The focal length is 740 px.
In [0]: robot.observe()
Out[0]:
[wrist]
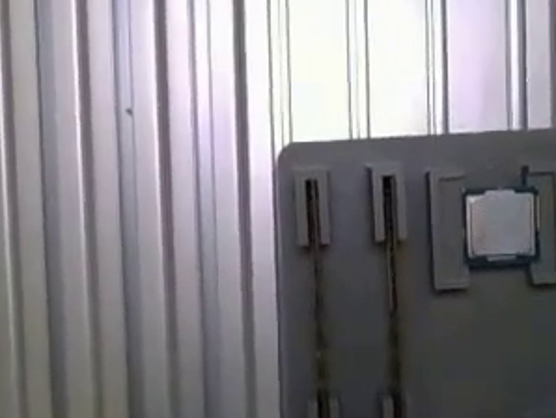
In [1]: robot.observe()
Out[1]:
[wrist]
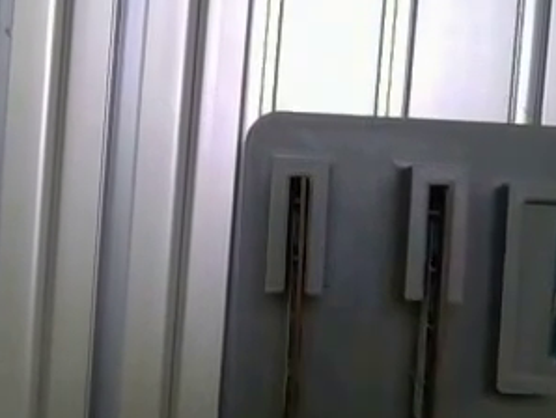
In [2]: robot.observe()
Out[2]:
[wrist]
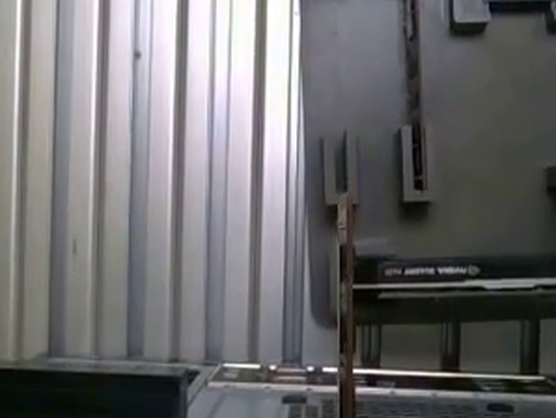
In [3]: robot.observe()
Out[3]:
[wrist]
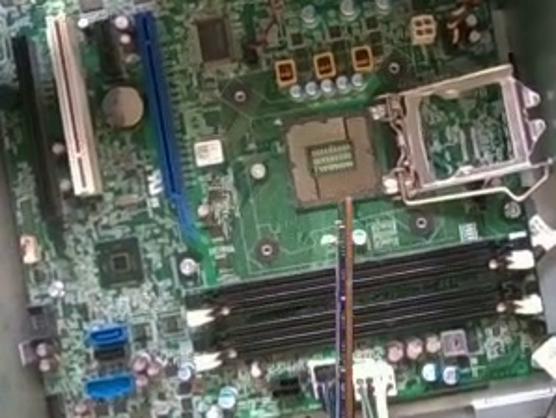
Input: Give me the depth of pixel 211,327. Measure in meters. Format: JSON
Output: {"value_m": 0.348}
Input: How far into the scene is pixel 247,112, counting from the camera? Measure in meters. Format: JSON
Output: {"value_m": 0.357}
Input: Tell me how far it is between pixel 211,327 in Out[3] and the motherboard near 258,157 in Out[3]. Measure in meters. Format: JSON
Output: {"value_m": 0.084}
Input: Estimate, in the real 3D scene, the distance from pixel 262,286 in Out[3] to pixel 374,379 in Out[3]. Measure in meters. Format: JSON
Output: {"value_m": 0.068}
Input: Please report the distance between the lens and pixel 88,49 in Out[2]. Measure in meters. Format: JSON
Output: {"value_m": 0.370}
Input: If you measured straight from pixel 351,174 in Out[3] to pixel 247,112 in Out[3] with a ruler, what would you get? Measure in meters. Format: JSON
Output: {"value_m": 0.058}
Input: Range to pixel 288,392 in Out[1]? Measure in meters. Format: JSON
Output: {"value_m": 0.208}
